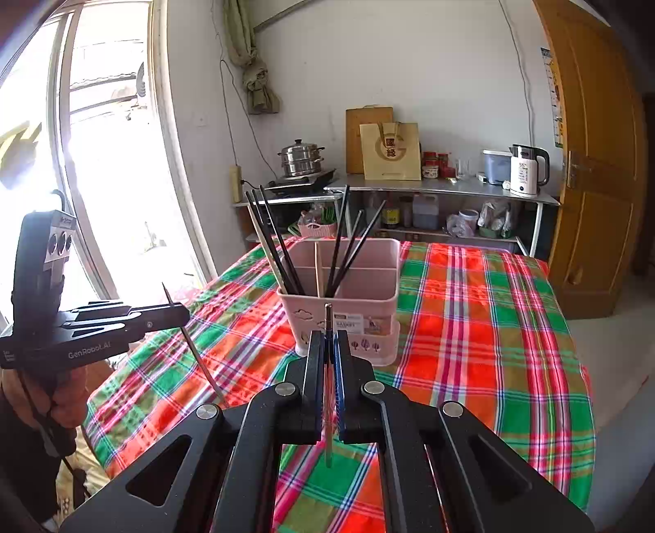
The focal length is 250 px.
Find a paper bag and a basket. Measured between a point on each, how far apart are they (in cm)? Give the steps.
Paper bag: pixel (389, 145), depth ≈ 116.5 cm
Basket: pixel (364, 302), depth ≈ 27.3 cm
Offset in the image plane ≈ 76.8 cm
Depth offset = 116.5 - 27.3 = 89.2 cm
Distance = √(offset in the image plane² + depth offset²) = √(76.8² + 89.2²) = 117.7 cm
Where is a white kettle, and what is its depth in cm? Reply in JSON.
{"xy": [524, 178], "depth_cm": 80.0}
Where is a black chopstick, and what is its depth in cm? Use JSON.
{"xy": [285, 252], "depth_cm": 32.7}
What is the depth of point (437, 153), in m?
1.280
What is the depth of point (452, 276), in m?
0.464
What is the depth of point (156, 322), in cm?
16.5
